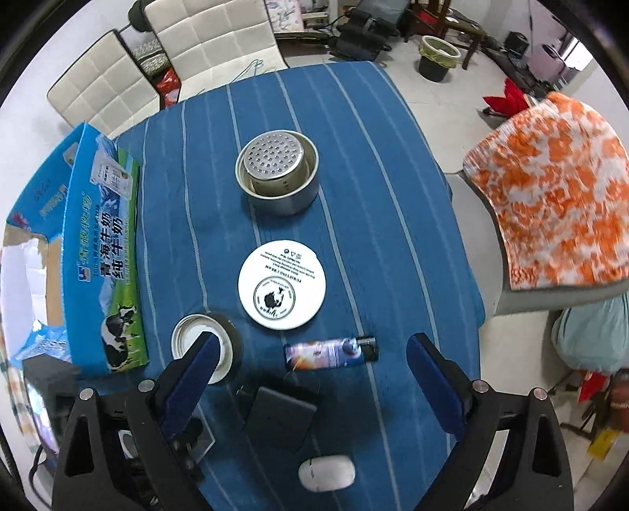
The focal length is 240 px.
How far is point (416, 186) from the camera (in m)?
0.221
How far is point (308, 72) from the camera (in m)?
0.247
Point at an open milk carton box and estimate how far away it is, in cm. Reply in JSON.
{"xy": [104, 251], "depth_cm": 17.2}
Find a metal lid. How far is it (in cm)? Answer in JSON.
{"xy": [186, 335], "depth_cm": 19.4}
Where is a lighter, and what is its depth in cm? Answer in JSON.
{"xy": [332, 352], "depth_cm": 19.9}
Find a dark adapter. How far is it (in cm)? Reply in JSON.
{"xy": [277, 421], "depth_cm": 17.7}
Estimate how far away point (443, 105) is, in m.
1.047
